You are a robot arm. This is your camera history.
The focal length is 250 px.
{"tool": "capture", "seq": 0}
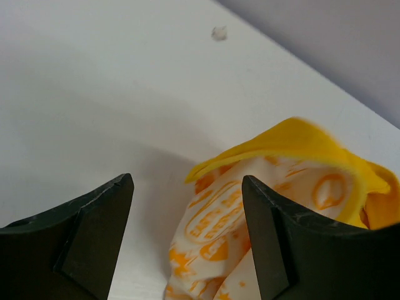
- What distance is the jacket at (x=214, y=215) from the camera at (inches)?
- 8 inches
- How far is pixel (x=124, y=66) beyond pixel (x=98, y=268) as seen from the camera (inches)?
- 8 inches
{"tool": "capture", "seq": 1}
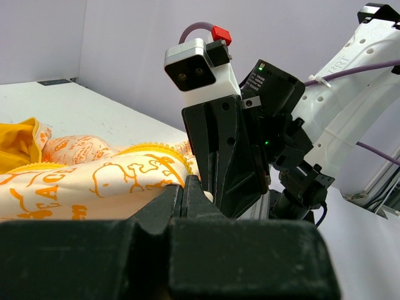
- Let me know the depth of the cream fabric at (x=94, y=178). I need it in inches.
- 5 inches
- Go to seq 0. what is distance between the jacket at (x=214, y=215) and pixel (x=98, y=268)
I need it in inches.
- 4 inches
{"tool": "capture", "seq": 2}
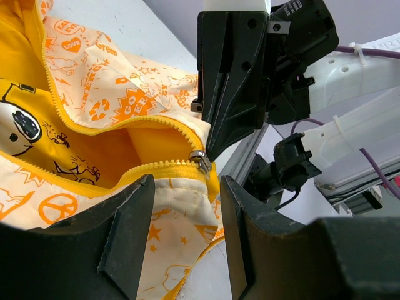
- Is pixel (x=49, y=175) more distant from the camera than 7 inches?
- yep
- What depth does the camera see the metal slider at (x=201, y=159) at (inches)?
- 7 inches
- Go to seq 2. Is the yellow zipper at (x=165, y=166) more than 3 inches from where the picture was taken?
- yep
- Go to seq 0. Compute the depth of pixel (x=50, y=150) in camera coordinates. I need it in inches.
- 10 inches
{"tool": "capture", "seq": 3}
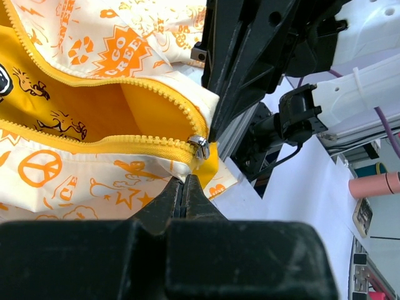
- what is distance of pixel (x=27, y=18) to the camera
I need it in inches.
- 10 inches
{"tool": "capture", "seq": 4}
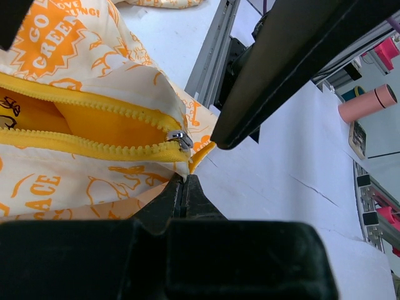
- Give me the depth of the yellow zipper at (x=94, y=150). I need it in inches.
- 5 inches
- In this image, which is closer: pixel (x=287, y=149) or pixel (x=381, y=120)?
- pixel (x=287, y=149)
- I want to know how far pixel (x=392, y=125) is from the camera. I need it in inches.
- 81 inches
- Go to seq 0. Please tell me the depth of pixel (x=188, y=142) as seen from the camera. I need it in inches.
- 12 inches
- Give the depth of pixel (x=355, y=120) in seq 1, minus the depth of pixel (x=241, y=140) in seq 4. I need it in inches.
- 12 inches
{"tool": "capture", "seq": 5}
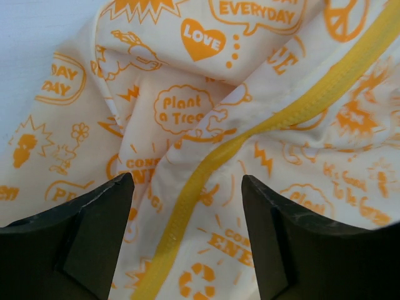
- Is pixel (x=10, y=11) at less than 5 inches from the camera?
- nope
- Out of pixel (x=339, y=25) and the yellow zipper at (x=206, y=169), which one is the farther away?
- the yellow zipper at (x=206, y=169)
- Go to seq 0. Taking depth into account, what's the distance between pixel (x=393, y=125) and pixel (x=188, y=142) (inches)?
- 20 inches
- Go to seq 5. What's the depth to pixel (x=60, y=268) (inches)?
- 3 inches
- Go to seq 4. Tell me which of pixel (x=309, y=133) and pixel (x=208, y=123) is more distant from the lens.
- pixel (x=309, y=133)
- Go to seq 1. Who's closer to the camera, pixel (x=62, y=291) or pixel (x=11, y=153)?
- pixel (x=62, y=291)
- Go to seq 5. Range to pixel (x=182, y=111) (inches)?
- 7 inches
